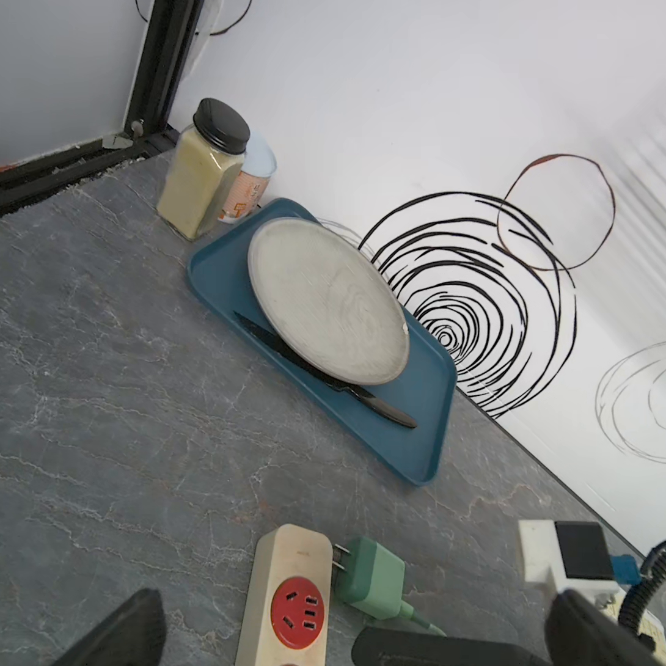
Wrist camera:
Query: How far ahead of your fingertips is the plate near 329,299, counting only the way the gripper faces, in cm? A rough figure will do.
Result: 37 centimetres in the pointing direction.
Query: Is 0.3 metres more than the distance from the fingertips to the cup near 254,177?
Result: nope
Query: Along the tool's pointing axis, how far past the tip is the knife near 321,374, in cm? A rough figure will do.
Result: 29 centimetres in the pointing direction.
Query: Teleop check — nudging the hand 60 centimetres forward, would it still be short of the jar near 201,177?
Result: nope
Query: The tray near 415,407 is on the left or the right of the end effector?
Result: It's right for the tray near 415,407.
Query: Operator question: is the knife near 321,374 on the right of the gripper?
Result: nope
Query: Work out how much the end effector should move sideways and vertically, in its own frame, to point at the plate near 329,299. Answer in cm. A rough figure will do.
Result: It's 3 centimetres left and 5 centimetres down.
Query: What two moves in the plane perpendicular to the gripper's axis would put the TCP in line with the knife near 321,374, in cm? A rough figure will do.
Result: Move 4 centimetres left and 9 centimetres down.
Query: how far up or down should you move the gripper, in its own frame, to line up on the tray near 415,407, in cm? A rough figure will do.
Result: Go 16 centimetres down.
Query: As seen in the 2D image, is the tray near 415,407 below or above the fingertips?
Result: In the 2D image, the tray near 415,407 is above the fingertips.
